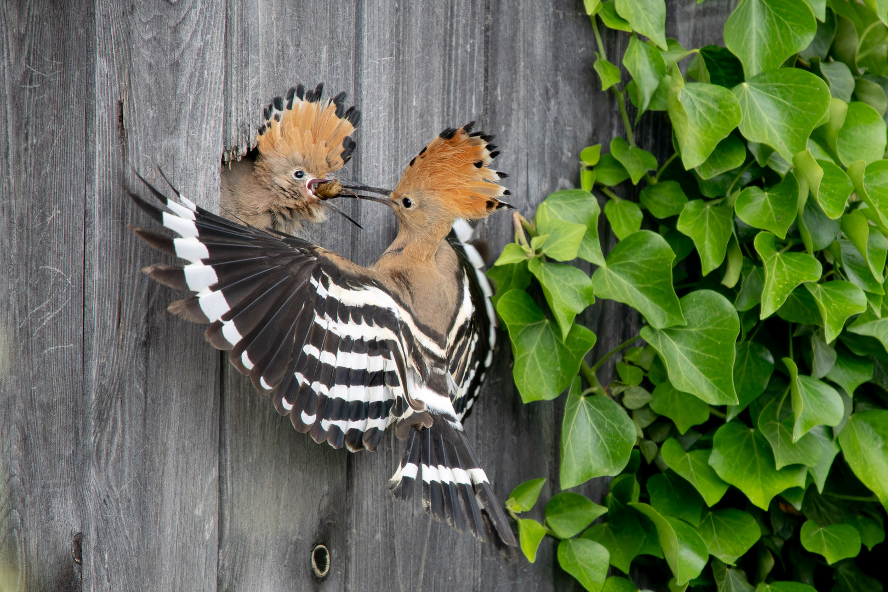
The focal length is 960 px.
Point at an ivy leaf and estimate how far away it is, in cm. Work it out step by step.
Position in the image: (700, 347)
Edges: (696, 291), (707, 402)
Span in pixels = sqrt((707 - 696)^2 + (402 - 291)^2) = 112 px
Real span: about 6.3 cm
Depth = focal length * real span / span in pixels = 960 * 6.3 / 112 = 54.0 cm
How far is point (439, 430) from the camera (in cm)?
47.0
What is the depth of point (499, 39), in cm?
56.0
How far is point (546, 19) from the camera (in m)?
0.576
